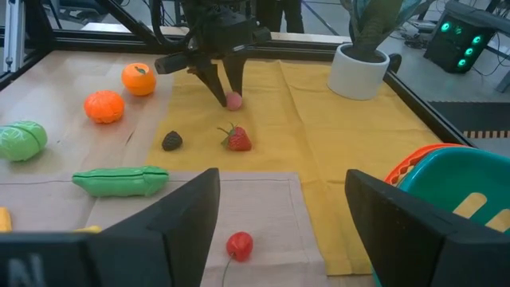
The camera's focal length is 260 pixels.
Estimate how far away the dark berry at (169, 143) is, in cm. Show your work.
Real span ≈ 2.8 cm
Edge pixels: (164, 150), (179, 134)
Apparent span = √((179 - 164)² + (150 - 134)²) = 22 px
Distance = focal length · real span / apparent span = 260 · 2.8 / 22 = 33.1 cm
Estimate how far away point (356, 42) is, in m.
0.463
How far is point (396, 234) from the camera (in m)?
0.072
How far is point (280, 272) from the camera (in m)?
0.239
